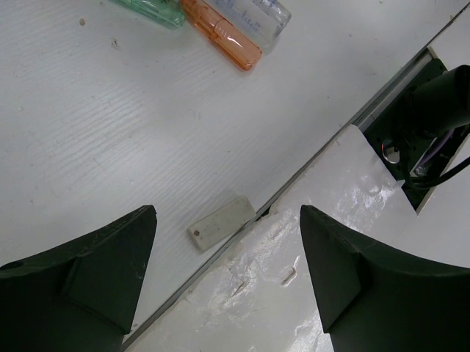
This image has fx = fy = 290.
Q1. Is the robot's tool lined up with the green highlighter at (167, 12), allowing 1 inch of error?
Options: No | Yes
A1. No

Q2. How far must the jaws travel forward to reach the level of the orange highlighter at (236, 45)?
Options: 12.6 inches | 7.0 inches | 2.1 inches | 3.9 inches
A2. 7.0 inches

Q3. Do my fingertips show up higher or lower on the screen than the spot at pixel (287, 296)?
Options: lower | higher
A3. higher

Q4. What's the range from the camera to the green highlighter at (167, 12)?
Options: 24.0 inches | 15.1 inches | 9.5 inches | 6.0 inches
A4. 9.5 inches

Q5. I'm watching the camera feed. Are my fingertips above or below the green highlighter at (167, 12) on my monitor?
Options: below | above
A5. below

